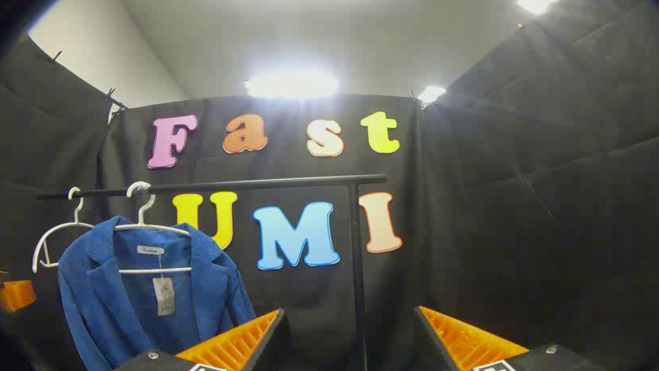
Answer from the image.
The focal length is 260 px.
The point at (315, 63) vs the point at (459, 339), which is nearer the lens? point at (459, 339)
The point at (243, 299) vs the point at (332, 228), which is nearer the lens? point at (243, 299)
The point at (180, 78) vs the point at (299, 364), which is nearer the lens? point at (299, 364)
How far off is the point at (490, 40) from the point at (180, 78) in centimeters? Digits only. 392.6
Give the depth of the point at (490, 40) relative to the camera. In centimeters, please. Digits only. 207.3
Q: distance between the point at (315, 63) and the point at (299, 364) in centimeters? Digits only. 323.4
